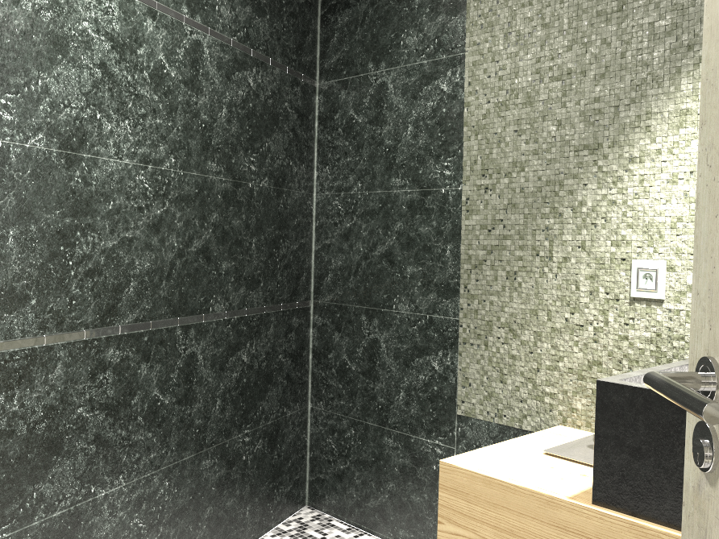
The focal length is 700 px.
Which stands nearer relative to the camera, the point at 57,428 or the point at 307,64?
the point at 57,428

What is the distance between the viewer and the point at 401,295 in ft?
10.5

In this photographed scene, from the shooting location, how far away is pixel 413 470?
124 inches

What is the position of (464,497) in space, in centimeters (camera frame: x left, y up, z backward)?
(-31, -67, -205)

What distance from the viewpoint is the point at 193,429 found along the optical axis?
2896mm

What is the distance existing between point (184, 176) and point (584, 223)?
4.93ft

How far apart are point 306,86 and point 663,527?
271 centimetres

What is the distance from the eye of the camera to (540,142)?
2.60m

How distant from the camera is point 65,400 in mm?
2331

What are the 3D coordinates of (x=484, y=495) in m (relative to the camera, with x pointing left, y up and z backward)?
(-0.35, -0.65, -1.99)

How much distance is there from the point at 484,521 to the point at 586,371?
736 mm

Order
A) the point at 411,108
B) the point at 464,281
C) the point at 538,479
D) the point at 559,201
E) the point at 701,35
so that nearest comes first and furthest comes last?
the point at 538,479 < the point at 701,35 < the point at 559,201 < the point at 464,281 < the point at 411,108

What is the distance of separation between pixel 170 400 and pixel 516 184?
1537 mm

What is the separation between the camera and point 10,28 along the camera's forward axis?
6.91 ft

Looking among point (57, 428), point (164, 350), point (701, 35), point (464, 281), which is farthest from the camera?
point (464, 281)

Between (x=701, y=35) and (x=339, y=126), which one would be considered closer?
(x=701, y=35)

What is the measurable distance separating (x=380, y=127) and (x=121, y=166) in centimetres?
124

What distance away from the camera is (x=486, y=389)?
2.81m

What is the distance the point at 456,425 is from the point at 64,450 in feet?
4.72

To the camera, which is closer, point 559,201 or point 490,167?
point 559,201

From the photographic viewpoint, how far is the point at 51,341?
2273 mm

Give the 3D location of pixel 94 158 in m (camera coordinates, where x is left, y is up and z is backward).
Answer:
(0.82, 0.35, -2.40)

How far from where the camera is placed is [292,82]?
347 centimetres
